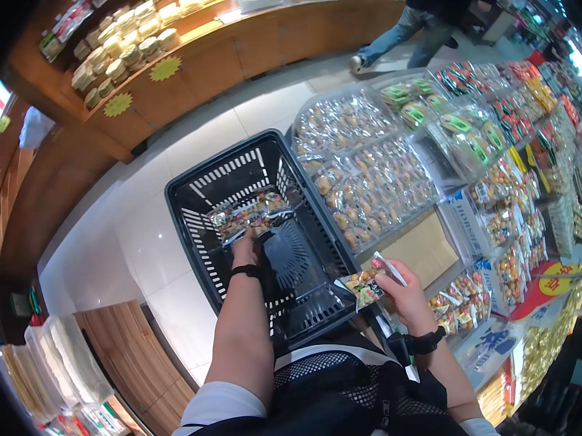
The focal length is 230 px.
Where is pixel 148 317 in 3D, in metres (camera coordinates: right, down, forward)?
(-0.909, 0.619, 1.103)

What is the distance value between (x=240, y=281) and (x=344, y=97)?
1.760 ft

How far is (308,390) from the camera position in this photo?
0.891ft

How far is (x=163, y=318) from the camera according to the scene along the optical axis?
1.170 meters

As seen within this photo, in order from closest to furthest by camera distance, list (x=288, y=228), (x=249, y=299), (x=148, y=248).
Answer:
1. (x=249, y=299)
2. (x=288, y=228)
3. (x=148, y=248)

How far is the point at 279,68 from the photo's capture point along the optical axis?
1377mm

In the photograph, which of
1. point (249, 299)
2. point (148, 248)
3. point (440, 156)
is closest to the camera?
point (249, 299)

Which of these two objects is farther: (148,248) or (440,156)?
(148,248)

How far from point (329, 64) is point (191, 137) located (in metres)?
1.159

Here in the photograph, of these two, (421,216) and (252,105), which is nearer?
(421,216)

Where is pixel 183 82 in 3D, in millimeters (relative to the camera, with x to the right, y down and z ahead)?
(-649, -792, 1031)

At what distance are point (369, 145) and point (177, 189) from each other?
1.562 ft

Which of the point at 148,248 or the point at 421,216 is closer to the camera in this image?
the point at 421,216

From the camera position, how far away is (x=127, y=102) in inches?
33.34

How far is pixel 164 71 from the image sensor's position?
0.851 meters

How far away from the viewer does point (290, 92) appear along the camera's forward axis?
1.365 metres

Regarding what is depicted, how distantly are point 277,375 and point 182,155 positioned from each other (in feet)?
4.481

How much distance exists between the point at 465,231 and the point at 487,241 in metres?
0.072

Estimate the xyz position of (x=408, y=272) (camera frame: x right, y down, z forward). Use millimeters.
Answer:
(211, 99, 356)

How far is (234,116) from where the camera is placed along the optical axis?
1352mm

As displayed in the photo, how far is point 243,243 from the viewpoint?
1.775 feet

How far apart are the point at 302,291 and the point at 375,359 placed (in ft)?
1.161

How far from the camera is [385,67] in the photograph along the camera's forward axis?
1.412 m
